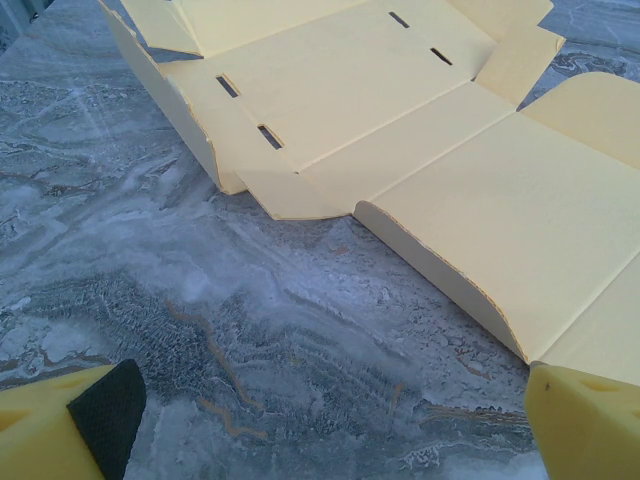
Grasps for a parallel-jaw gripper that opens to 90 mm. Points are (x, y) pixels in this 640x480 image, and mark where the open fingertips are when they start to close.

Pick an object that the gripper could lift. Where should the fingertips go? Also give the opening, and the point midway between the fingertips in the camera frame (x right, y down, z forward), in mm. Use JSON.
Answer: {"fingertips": [[374, 273], [491, 292]], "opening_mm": 49, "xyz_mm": [46, 18, 166]}

